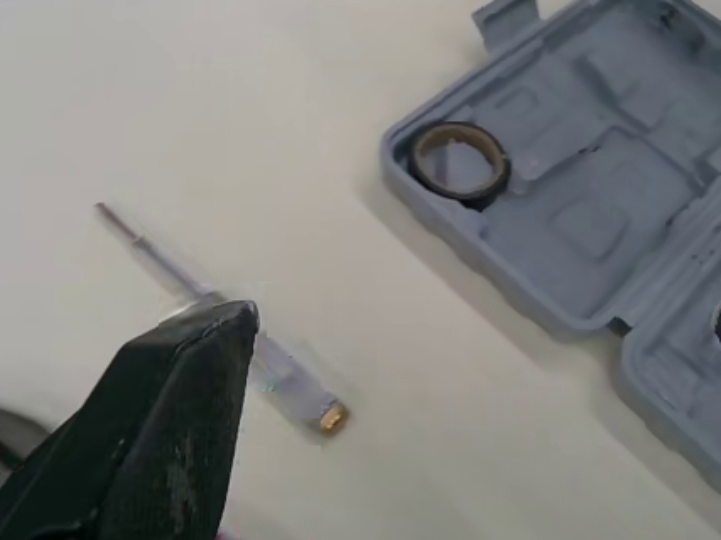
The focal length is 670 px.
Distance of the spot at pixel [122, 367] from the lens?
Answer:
About 75 mm.
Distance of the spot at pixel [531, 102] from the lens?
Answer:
About 300 mm.
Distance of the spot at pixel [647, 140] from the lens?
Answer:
About 298 mm.
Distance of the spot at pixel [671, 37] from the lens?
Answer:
About 334 mm.
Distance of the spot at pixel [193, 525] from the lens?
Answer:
About 78 mm.
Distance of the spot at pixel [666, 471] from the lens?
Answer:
About 235 mm.
